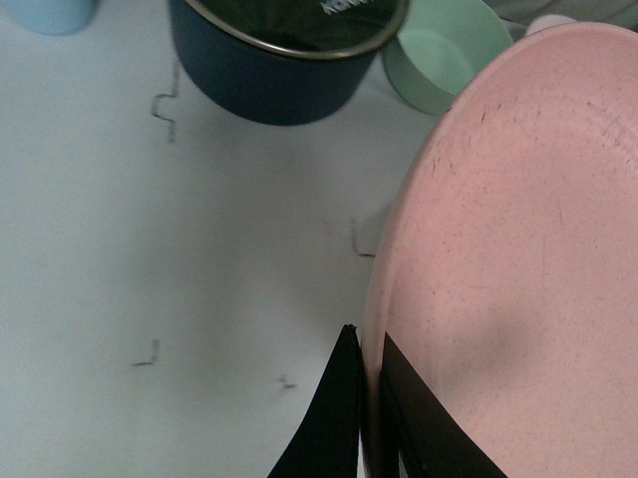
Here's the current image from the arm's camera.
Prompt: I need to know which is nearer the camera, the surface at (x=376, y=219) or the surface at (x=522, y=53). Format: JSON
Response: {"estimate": "surface at (x=522, y=53)"}

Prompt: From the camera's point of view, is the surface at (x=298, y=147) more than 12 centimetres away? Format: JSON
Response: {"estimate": true}

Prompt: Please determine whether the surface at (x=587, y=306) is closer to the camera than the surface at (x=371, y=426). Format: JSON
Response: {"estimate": false}

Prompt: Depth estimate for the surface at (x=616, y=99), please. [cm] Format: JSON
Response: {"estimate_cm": 16.2}

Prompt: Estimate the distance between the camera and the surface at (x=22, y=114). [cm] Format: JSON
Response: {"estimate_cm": 25.1}

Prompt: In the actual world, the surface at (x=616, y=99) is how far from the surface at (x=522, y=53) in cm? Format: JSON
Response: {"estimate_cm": 7.0}

